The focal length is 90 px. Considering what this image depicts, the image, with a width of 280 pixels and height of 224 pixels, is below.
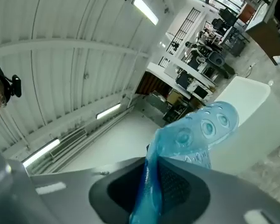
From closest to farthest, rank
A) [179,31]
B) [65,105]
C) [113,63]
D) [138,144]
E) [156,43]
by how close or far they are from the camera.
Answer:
[65,105] → [113,63] → [156,43] → [138,144] → [179,31]

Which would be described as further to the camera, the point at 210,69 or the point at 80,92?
the point at 210,69

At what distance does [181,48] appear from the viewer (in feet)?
22.002

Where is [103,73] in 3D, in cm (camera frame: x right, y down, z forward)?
(-103.1, -106.4, 248.2)

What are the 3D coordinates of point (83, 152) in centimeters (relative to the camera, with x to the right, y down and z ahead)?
(-222.1, 152.9, 331.5)

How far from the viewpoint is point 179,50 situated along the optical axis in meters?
6.900

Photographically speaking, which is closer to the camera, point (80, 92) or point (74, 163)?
point (80, 92)

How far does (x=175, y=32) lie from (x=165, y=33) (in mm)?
5555

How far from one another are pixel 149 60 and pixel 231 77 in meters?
3.016

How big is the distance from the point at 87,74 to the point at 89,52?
0.538 m

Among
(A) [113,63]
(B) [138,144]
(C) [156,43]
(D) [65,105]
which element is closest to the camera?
(D) [65,105]

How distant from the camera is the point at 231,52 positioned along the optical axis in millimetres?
2075

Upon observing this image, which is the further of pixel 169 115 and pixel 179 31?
pixel 179 31

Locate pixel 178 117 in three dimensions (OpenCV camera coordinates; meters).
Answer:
(1.626, 0.243, 3.787)

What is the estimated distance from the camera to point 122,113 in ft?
16.291

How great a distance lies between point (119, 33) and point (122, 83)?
6.302 feet

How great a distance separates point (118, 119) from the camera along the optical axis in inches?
190.40

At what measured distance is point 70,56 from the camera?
56.61 inches

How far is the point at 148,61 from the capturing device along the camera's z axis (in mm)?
3620

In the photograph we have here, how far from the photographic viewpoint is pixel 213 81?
8.748 ft

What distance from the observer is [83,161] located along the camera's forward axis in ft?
10.216

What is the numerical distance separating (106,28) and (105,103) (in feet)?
7.504

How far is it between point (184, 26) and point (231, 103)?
8.886 meters
